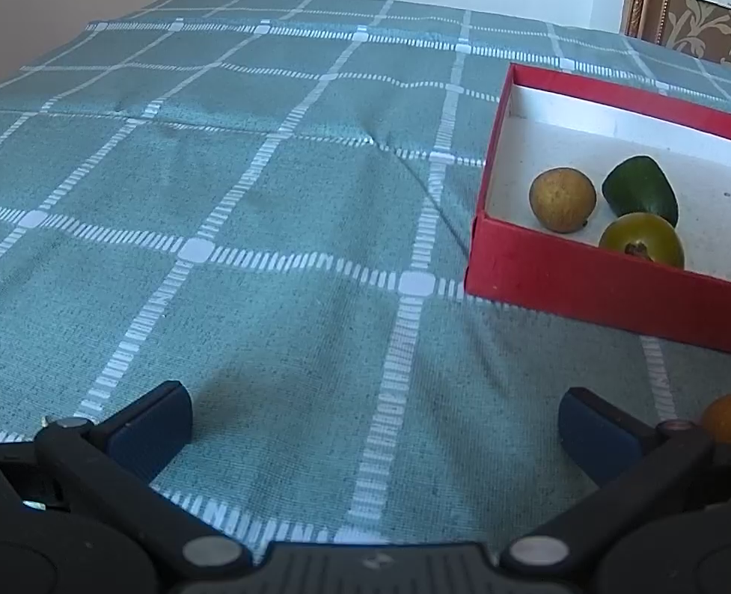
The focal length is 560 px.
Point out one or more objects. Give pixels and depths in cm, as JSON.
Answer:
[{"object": "teal checked cloth", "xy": [167, 202], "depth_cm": 23.9}, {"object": "box", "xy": [579, 284], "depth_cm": 18.0}]

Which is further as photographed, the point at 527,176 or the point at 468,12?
the point at 468,12

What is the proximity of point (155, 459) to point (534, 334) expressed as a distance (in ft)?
0.42

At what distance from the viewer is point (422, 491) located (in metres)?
0.14

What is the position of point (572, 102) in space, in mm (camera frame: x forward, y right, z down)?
(311, 128, -118)

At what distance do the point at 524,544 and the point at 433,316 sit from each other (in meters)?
0.13

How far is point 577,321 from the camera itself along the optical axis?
0.629ft

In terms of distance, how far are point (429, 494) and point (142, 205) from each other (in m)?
0.18

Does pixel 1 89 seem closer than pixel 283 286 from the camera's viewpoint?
No

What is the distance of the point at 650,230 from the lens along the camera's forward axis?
0.18 meters

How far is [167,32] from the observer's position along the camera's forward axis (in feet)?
1.49

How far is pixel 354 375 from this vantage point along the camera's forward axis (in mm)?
171

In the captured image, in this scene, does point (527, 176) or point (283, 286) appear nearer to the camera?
point (283, 286)

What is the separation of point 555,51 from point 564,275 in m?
0.38

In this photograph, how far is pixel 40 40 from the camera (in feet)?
2.40

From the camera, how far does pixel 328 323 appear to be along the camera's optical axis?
0.19 metres

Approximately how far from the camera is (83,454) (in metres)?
0.08

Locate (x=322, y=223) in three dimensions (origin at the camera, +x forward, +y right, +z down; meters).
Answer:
(0.231, -0.018, -0.031)
